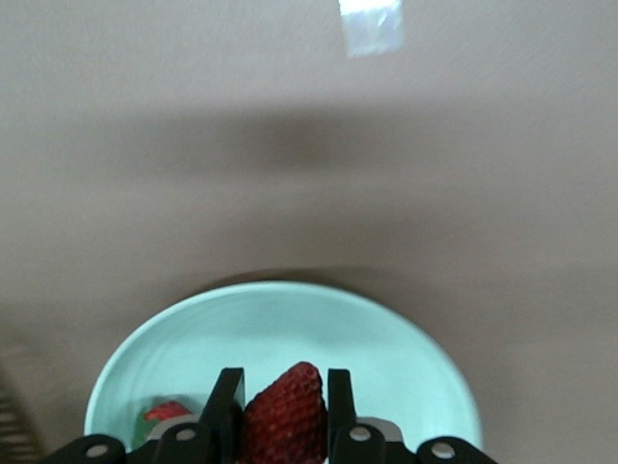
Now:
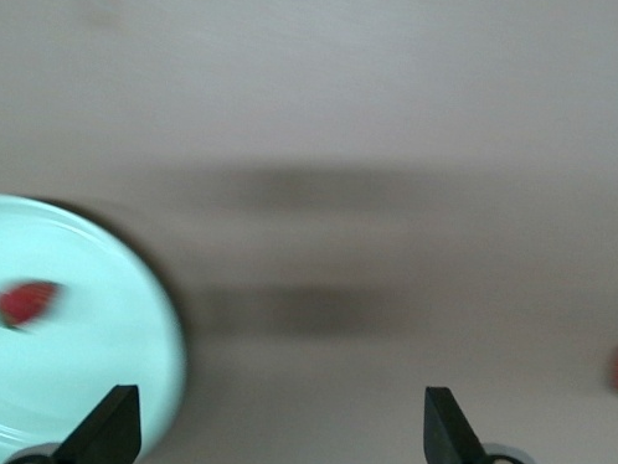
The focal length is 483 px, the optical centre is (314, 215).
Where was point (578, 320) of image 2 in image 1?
out of view
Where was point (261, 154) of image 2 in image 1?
[565, 195]
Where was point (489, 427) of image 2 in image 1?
out of view
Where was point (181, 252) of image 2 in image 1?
[452, 321]
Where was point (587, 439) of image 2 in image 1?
out of view
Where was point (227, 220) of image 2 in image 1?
[514, 279]
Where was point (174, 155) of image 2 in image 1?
[452, 204]
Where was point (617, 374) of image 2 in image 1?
out of view
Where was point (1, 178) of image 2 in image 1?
[226, 244]
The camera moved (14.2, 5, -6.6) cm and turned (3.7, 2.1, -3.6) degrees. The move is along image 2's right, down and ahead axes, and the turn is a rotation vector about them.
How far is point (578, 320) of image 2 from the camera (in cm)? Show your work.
Match in image 1: out of view, so can't triangulate
Depth ≈ 32.1 cm
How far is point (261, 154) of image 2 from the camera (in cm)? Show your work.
Match in image 1: (565, 195)
Lens distortion: small
With the camera's turn undone = (565, 195) rotated by (-3.7, -2.1, 3.6) degrees = (543, 241)
Disparity in x = 543 − 261 = 282 px
Pixels from centre = 543 − 314 = 229 px
Depth = (focal length × move right − pixels from centre × move ahead) ÷ disparity = (483 × 14.2 − 229 × (-6.6)) ÷ 282 = (6858.6 − (-1511.4)) ÷ 282 = 8370 ÷ 282 = 29.7 cm
